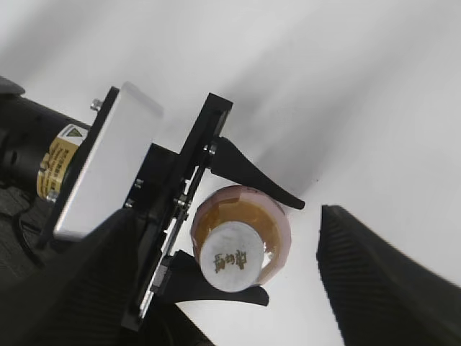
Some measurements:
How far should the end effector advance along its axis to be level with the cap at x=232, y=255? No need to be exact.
3 cm more.
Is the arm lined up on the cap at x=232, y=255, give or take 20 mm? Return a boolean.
False
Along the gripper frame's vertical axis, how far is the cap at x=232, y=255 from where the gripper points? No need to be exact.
It's 3 cm down in the gripper's frame.
